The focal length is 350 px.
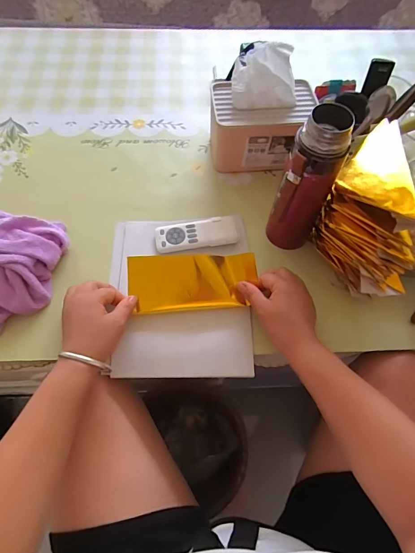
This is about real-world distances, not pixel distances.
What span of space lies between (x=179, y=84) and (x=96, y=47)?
22.3 centimetres

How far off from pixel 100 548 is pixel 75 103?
737 mm

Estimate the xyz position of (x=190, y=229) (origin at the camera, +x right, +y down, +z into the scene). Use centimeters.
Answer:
(-2.7, -7.3, 53.8)

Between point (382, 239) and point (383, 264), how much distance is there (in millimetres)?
34

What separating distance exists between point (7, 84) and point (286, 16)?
3.055 ft

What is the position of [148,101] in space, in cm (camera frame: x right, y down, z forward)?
(-11.8, -35.2, 69.4)

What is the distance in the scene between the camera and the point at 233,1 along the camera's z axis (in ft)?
3.655

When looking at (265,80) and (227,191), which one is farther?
(227,191)

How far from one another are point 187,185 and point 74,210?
7.62 inches

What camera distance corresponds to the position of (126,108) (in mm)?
684

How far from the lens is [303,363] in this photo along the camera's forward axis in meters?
0.396

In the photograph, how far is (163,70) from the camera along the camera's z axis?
2.440 feet

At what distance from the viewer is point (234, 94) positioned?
531 mm

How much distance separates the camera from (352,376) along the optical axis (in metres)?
0.381

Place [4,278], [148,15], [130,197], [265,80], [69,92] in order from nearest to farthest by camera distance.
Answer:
1. [4,278]
2. [265,80]
3. [130,197]
4. [69,92]
5. [148,15]

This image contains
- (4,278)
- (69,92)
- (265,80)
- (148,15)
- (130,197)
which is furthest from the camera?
(148,15)

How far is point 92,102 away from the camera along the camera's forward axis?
68.9 cm

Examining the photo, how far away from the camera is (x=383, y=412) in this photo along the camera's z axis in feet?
1.144

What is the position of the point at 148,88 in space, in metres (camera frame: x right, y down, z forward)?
(-0.123, -0.387, 0.713)

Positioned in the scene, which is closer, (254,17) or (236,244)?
(236,244)

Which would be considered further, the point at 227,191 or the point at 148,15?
the point at 148,15

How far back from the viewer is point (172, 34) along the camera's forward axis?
81.6 centimetres
